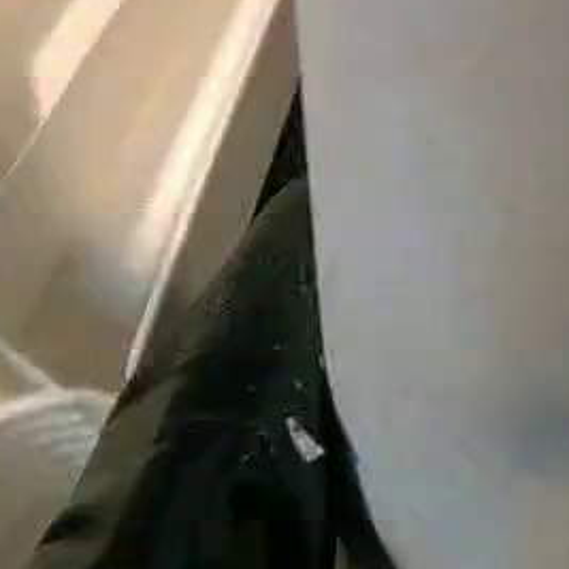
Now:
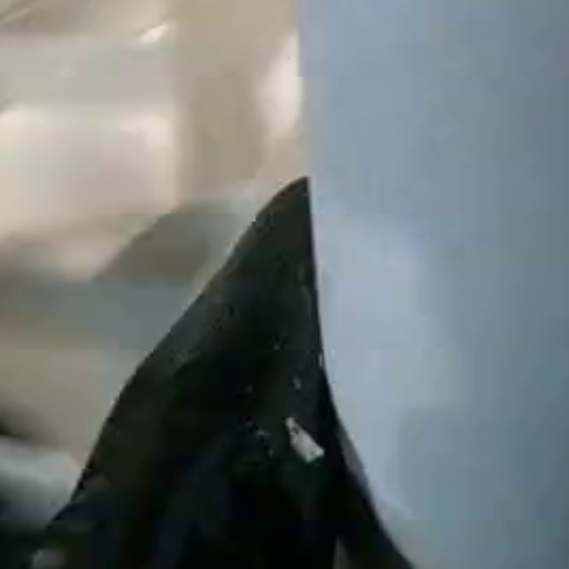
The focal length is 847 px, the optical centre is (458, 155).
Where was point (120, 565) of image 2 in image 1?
on the gripper
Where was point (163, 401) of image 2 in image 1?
on the gripper
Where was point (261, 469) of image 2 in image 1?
on the gripper
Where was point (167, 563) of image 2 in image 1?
on the gripper
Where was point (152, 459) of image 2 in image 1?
on the gripper
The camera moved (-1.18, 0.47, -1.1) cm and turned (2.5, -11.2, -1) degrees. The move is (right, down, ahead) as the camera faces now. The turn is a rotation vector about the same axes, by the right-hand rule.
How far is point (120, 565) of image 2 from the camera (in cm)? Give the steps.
In image 1: it moves with the camera, so can't triangulate
Depth by eye ≈ 5.5 cm
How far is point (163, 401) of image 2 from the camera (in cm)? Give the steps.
In image 1: it moves with the camera, so can't triangulate
Depth by eye ≈ 6.5 cm
